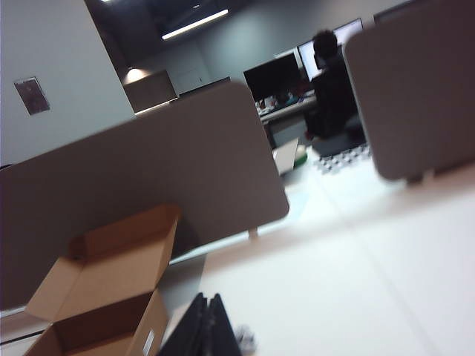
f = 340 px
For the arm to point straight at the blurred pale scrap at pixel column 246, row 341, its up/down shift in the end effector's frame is 13 in down.
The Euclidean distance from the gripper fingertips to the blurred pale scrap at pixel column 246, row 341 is 16 in.
